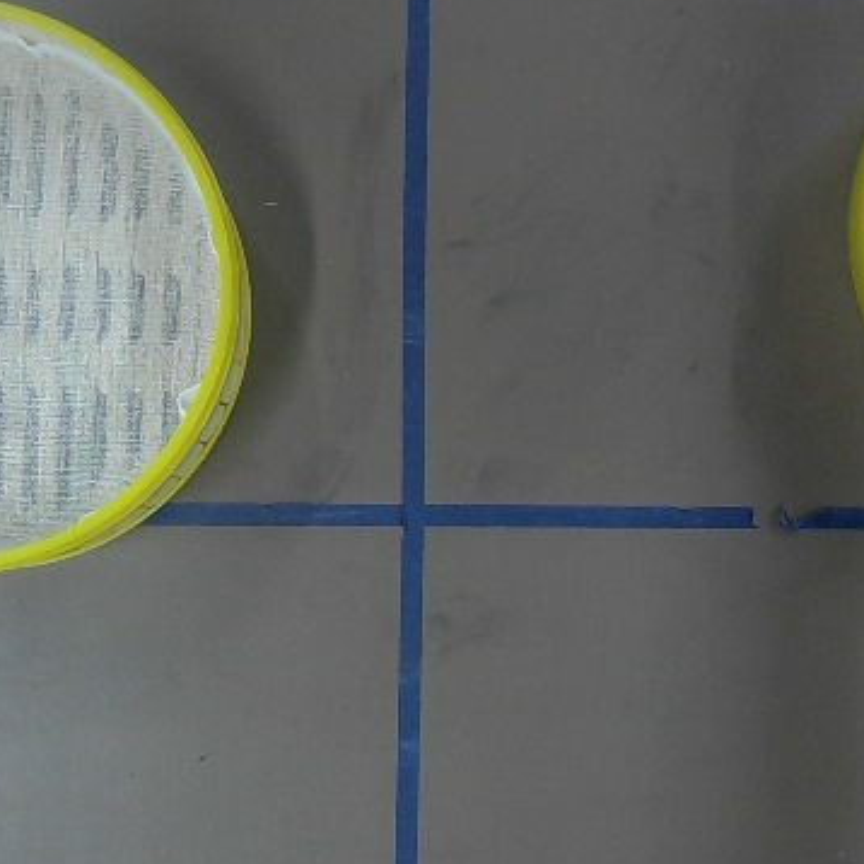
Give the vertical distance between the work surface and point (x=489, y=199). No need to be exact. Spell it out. Zero centimetres
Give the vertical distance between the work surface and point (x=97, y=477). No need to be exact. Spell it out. Three centimetres
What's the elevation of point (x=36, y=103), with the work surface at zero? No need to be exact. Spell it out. Four centimetres
